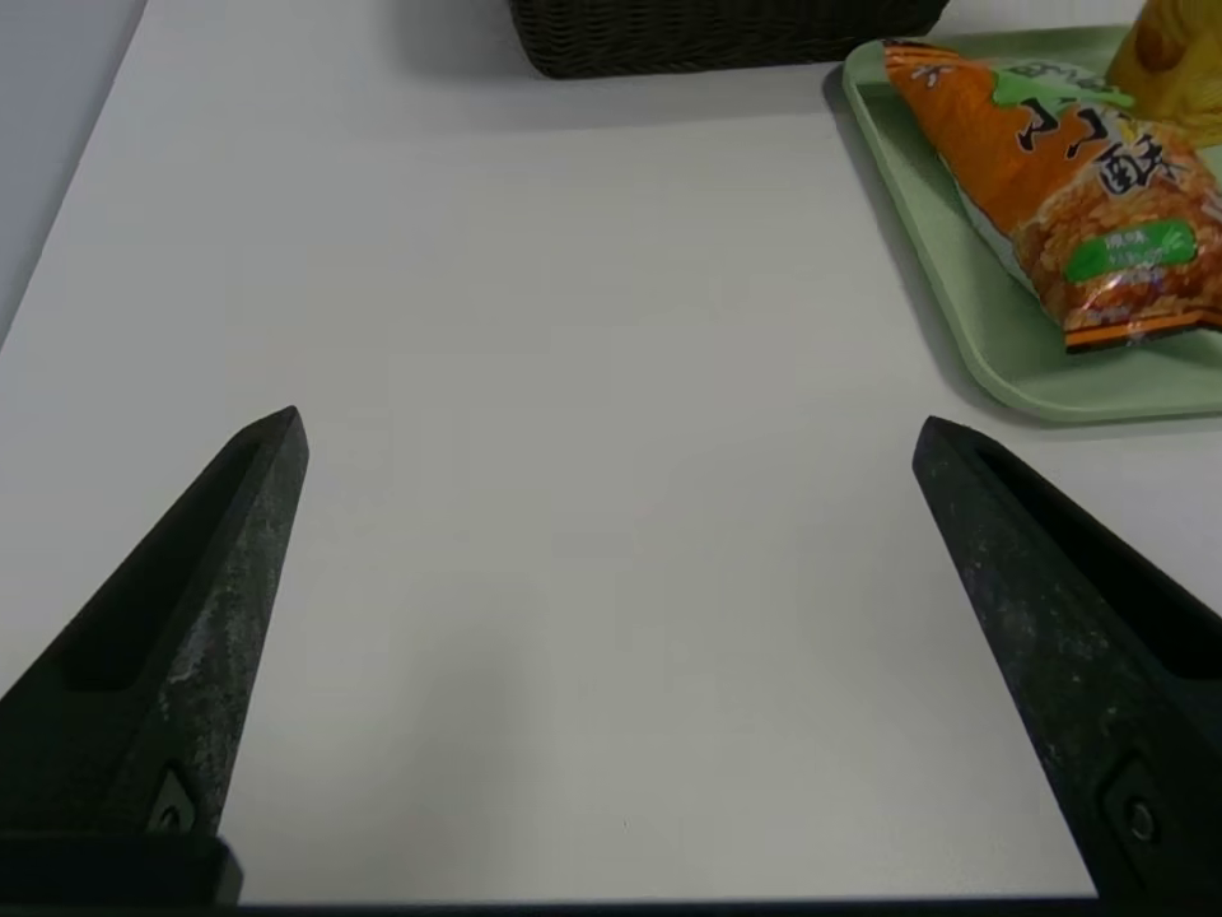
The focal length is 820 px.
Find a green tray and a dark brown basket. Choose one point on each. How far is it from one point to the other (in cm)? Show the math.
Green tray: at (1198, 373), depth ≈ 33.4 cm
Dark brown basket: at (587, 36), depth ≈ 44.4 cm
Difference across the image ≈ 31.4 cm
Depth difference = 44.4 − 33.4 = 11.0 cm
Straight-line distance = √(difference across the image² + depth difference²) = √(31.4² + 11.0²) = 33.3 cm
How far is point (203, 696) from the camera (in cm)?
8.4
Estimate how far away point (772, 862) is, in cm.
24.2
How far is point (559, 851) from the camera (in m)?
0.247
